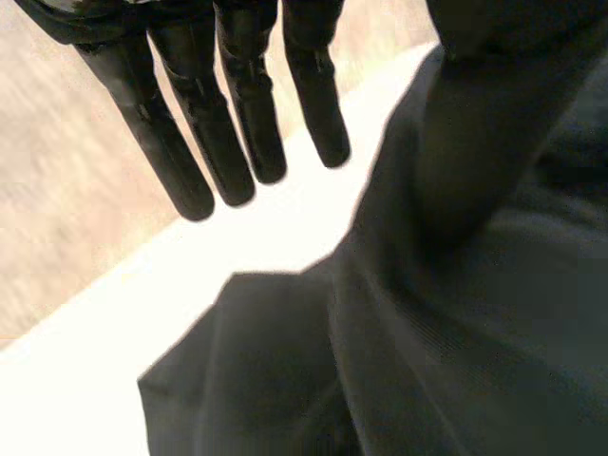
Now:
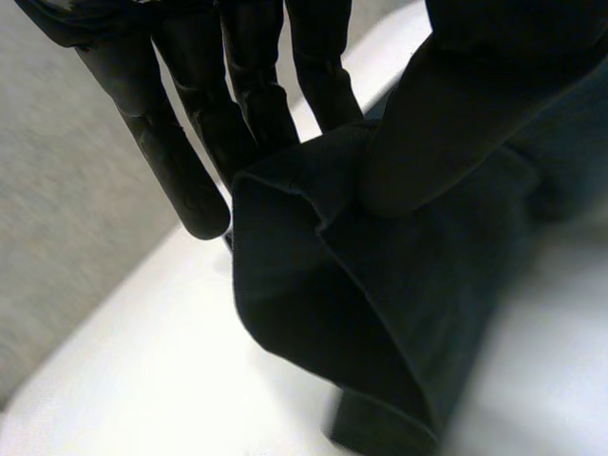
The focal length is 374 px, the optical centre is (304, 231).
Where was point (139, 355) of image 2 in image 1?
[74, 437]
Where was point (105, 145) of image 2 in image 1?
[74, 134]
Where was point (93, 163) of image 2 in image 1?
[54, 154]
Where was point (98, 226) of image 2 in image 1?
[47, 232]
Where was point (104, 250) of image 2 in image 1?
[50, 262]
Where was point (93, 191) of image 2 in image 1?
[48, 188]
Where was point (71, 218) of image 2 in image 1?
[12, 217]
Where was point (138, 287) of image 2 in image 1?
[86, 318]
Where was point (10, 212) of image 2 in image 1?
out of view
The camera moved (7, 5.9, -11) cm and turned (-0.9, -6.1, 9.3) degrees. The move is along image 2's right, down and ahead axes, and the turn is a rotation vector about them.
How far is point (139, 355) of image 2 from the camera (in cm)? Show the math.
Same point in image 1: (74, 437)
Lens distortion: small
With the camera's turn undone = (74, 437) rotated by (0.9, 6.1, -9.3) degrees = (160, 448)
Disparity in y = 448 - 355 = 93 px
Pixels from centre = 448 - 231 = 217 px
Depth = (focal length * move down - pixels from centre * move ahead) / disparity = (374 * 5.9 - 217 * (-11)) / 93 = (2206.6 - (-2387)) / 93 = 4593.6 / 93 = 49.4 cm
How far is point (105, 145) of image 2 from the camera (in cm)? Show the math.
Same point in image 1: (74, 134)
Lens distortion: small
With the camera's turn undone = (74, 134) rotated by (0.9, 6.1, -9.3) degrees = (113, 167)
Disparity in y = 167 - 145 = 22 px
Pixels from centre = 167 - 231 = -64 px
Depth = (focal length * move down - pixels from centre * move ahead) / disparity = (374 * 5.9 - (-64) * (-11)) / 22 = (2206.6 - 704) / 22 = 1502.6 / 22 = 68.3 cm
